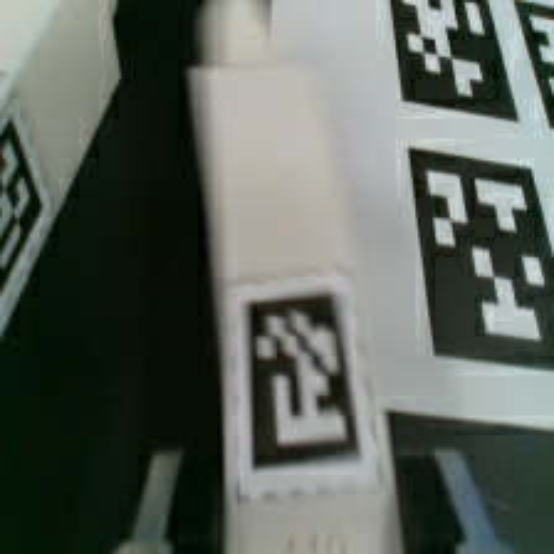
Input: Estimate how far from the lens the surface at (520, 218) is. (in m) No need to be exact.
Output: 0.14
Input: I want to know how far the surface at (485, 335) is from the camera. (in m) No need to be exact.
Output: 0.12
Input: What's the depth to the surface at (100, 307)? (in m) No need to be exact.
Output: 0.11
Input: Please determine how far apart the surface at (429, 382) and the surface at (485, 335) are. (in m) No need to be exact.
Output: 0.02
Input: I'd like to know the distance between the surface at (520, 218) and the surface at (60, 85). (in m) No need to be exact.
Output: 0.15
